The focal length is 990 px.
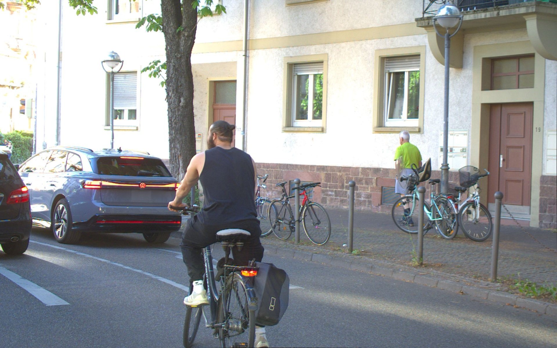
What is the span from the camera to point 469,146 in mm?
19722

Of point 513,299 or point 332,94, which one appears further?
point 332,94

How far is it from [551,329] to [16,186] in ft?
24.0

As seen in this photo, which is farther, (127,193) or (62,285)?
(127,193)

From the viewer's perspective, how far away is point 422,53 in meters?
20.8

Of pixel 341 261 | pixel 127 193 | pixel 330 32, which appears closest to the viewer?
pixel 341 261

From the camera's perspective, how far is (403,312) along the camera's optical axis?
981cm

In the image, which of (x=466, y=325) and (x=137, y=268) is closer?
(x=466, y=325)

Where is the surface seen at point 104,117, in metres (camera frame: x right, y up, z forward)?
(-4.98, 1.52, 28.72)

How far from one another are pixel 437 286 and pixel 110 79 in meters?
18.5

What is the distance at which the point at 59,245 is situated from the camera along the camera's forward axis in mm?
15186

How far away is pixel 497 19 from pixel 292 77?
709 cm

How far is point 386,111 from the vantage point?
21.7 metres

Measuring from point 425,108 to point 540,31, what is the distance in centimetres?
466

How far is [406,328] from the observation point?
8.83 m

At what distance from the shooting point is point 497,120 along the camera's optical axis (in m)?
19.4

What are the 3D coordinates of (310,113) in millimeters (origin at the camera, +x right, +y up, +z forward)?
(820, 1386, 24280)

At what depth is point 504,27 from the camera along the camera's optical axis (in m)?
18.9

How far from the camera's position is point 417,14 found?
20.9 metres

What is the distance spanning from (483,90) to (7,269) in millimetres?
10623

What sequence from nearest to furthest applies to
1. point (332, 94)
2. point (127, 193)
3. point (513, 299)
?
1. point (513, 299)
2. point (127, 193)
3. point (332, 94)

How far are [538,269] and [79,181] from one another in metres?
7.03

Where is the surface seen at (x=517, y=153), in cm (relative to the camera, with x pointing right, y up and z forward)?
(463, 33, 1906)
